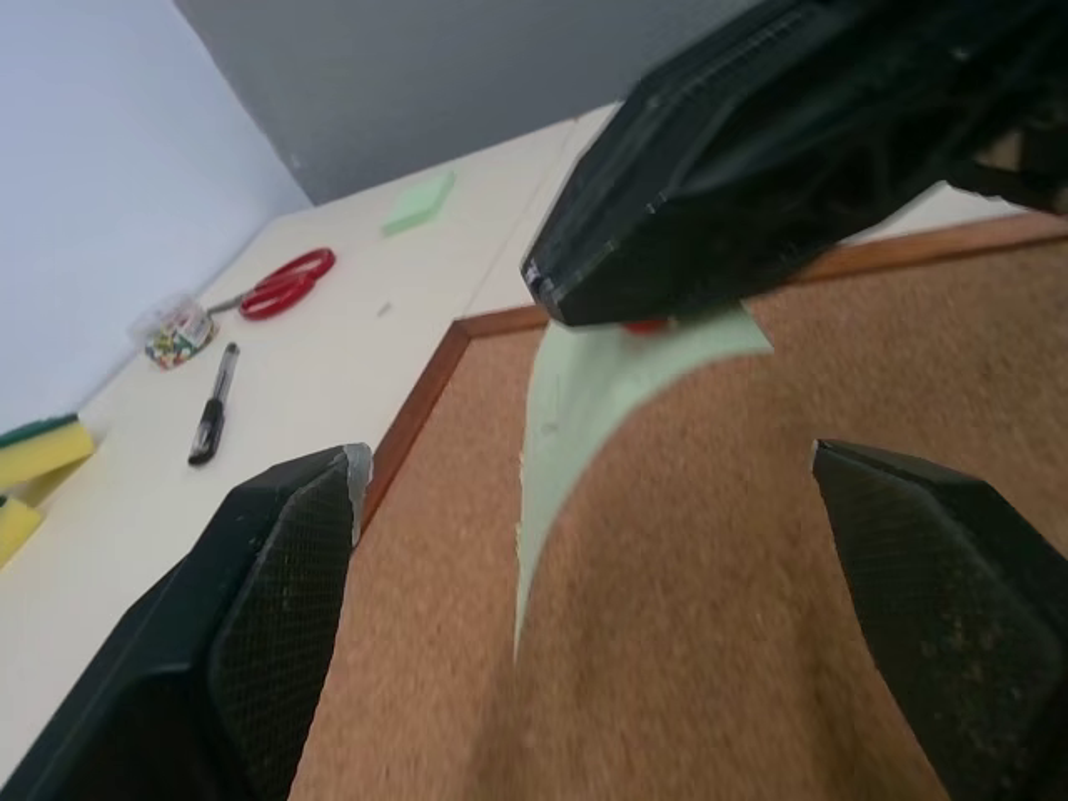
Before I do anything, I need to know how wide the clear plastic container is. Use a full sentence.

To fit around the clear plastic container, the fingers should spread 59 mm.

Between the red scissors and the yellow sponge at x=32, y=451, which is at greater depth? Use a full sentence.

Of the red scissors and the yellow sponge at x=32, y=451, the camera is farther from the red scissors.

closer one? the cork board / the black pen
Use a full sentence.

Comparing the cork board with the black pen, the nearer to the camera is the cork board.

